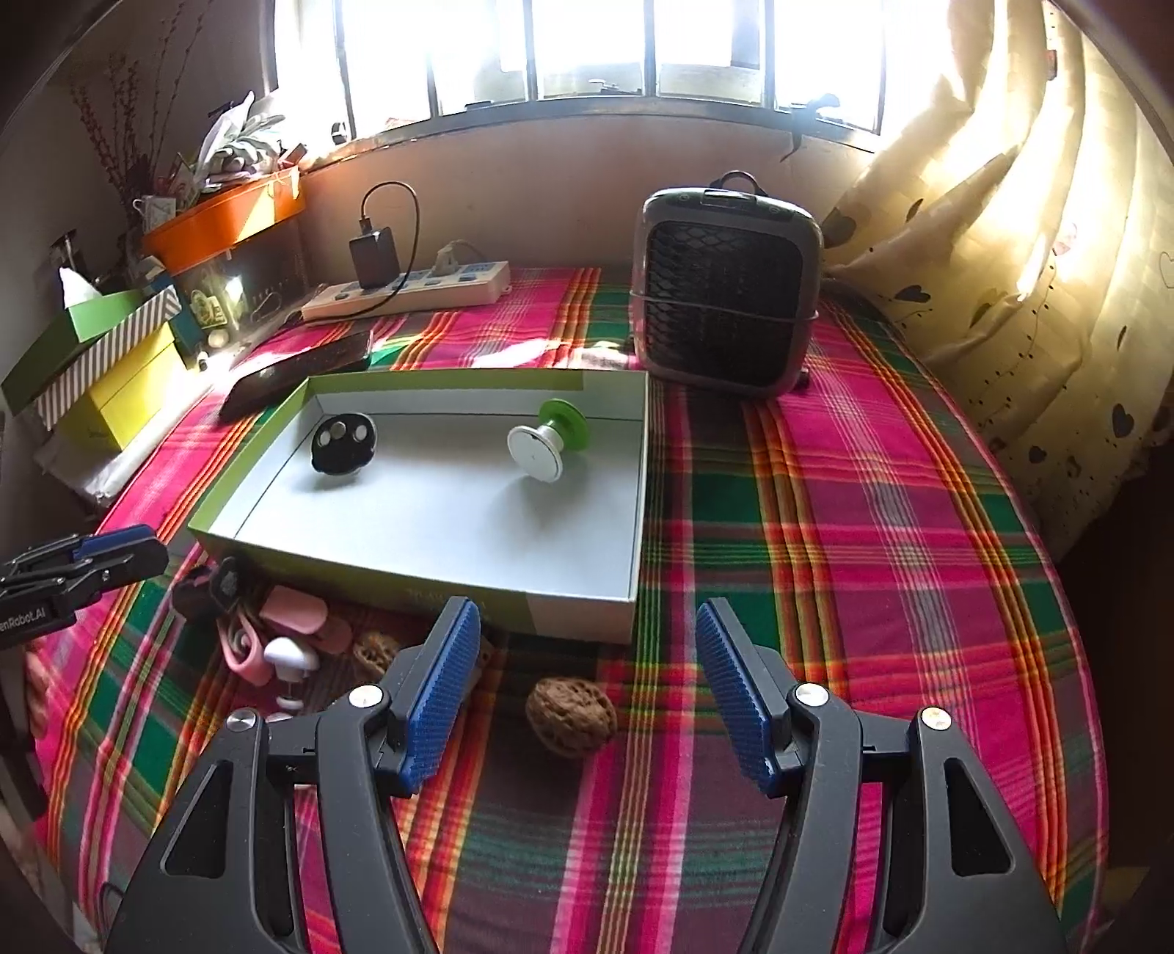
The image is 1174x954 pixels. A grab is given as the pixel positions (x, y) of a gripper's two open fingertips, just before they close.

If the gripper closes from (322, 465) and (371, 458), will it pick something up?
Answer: No

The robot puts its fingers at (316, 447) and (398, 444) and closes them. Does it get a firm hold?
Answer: Yes

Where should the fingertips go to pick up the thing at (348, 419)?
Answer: [[303, 459], [398, 459]]

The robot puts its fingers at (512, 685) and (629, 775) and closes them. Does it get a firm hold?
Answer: Yes

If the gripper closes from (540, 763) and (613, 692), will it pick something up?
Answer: Yes

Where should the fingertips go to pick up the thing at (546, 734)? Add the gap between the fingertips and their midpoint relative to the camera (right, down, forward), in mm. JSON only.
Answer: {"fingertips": [[503, 738], [642, 706]], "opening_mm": 52, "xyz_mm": [-4, 83, 148]}

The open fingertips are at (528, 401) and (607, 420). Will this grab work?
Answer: No

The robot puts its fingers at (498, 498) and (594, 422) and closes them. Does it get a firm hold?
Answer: Yes

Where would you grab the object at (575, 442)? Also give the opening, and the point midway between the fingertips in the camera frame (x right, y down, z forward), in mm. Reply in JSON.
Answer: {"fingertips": [[508, 495], [601, 432]], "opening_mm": 68, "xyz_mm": [-14, -17, 243]}

